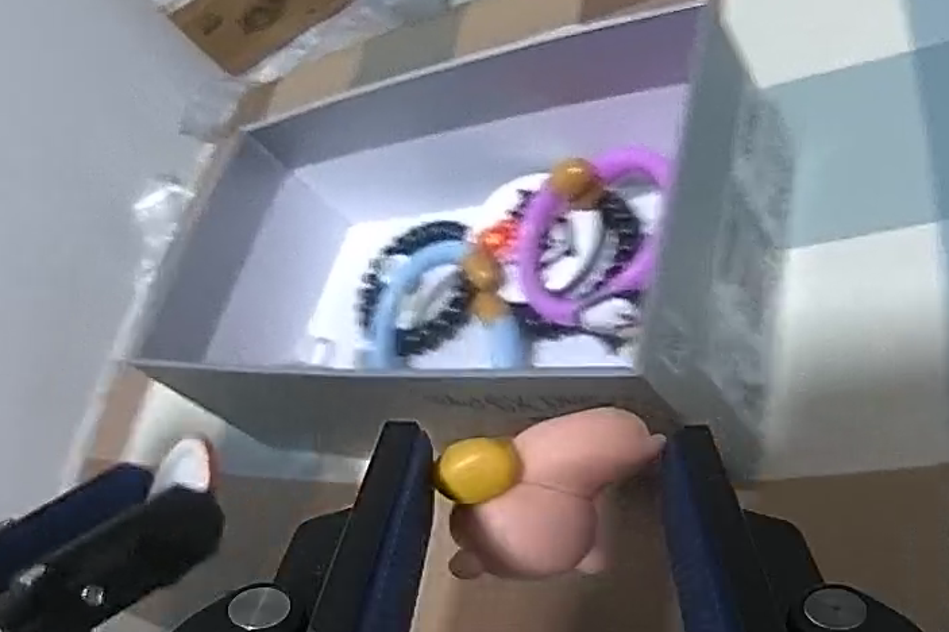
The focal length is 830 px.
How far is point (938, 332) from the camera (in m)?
0.178
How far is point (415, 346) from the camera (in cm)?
26.0
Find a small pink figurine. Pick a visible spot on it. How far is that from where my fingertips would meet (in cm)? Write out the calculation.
Where the fingertips would meet: at (558, 461), depth ≈ 12.9 cm
Small pink figurine: at (524, 521), depth ≈ 10.9 cm
Ahead = object depth - fingertip depth = 10.9 - 12.9 = -2.0 cm
Right of the fingertips ≈ -0.5 cm
Down from the fingertips ≈ 0.3 cm
Straight-line distance = sqrt(ahead^2 + right^2 + down^2) = sqrt((-2.0)^2 + (-0.5)^2 + 0.3^2) = 2.1 cm
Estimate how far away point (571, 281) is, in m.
0.238
